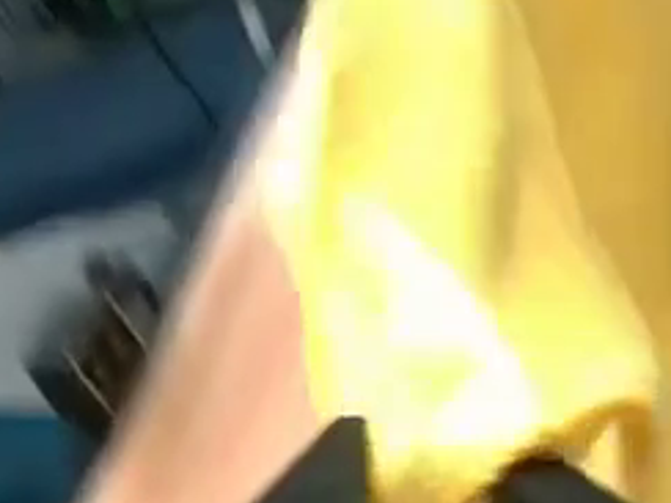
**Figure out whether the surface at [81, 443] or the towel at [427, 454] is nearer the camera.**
the towel at [427, 454]

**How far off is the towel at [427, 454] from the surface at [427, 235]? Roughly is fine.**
approx. 33 mm

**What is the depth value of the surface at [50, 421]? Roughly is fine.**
approx. 857 mm

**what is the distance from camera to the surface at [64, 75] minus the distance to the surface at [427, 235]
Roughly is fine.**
approx. 1474 mm

